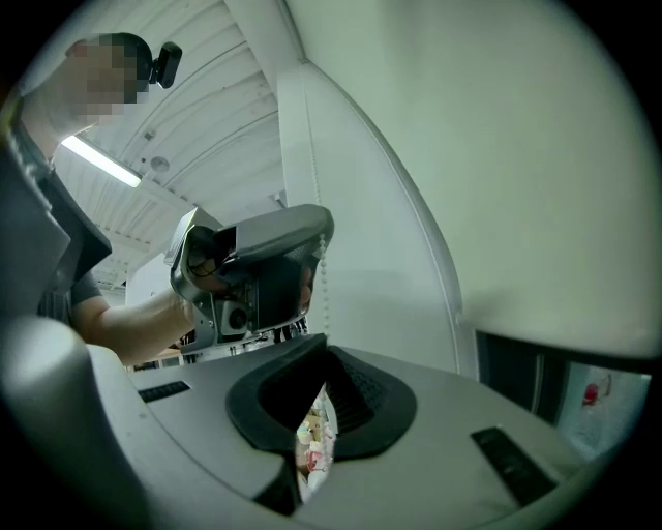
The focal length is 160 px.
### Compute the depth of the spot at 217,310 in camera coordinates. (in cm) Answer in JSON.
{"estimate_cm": 10.9}

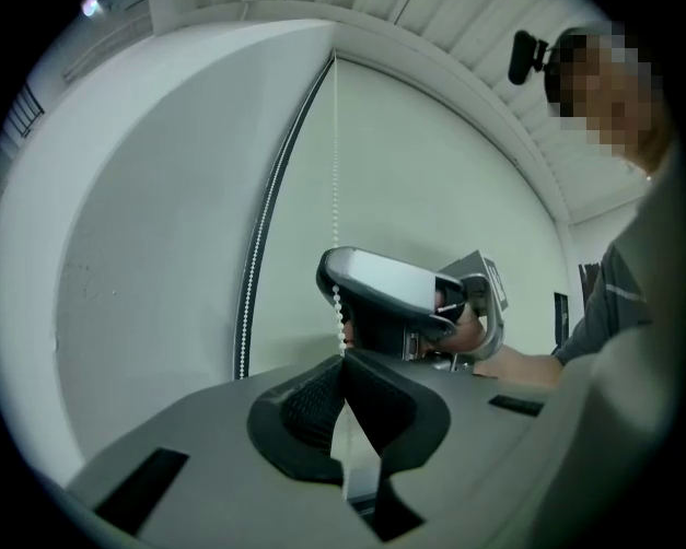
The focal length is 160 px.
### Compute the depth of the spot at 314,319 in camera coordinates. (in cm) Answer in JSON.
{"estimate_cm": 22.0}

